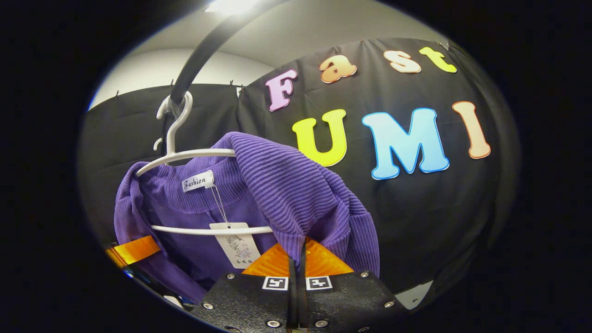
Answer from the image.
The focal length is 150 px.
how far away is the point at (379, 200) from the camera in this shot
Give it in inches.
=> The depth is 23.7 in.
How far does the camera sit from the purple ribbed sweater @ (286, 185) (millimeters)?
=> 117 mm from the camera.
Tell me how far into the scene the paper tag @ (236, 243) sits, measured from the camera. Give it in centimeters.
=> That's 14.4 cm.
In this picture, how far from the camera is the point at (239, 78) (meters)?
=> Somewhere near 1.738 m.
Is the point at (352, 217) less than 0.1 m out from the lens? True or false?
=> false
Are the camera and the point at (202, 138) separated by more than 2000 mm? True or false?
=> false
